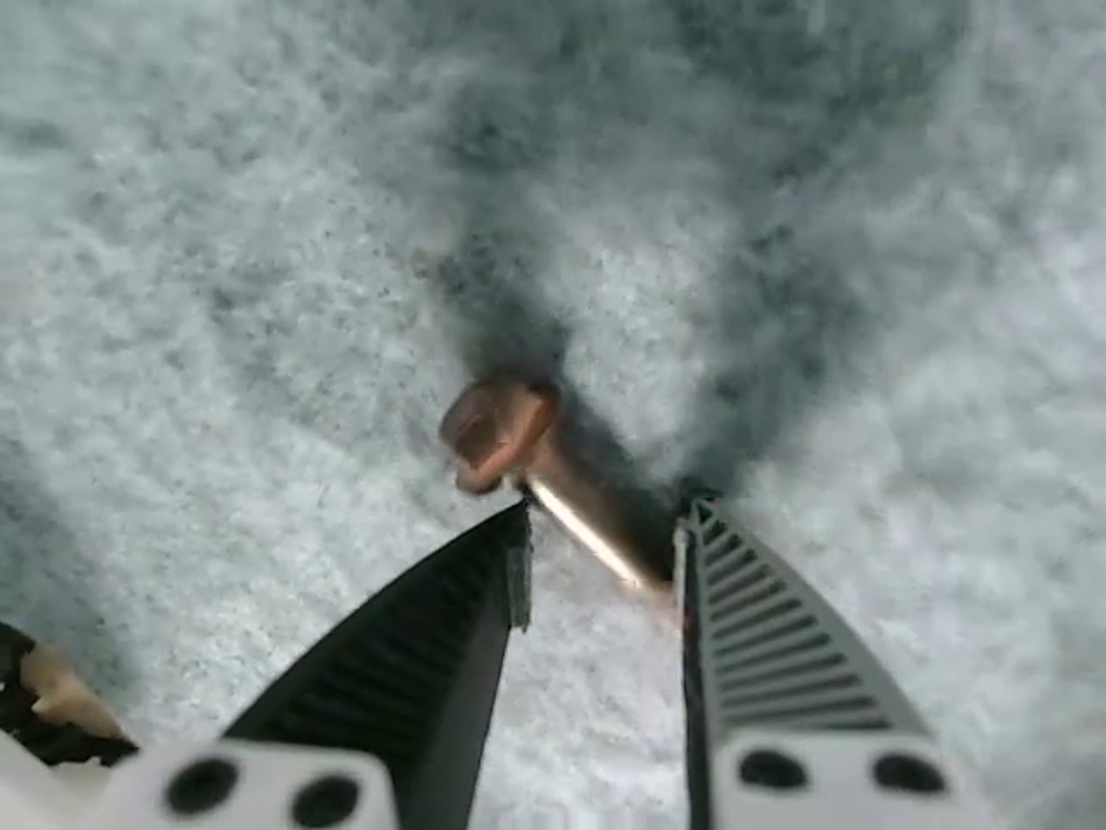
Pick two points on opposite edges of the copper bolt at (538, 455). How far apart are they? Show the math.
Actual size ≈ 3.8 cm
Endpoints: (452, 406), (655, 522)
Size in pixels = √((655 - 452)² + (522 - 406)²) = 234 px
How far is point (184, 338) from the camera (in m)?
0.123
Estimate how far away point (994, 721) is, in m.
0.138
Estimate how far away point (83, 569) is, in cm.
15.8
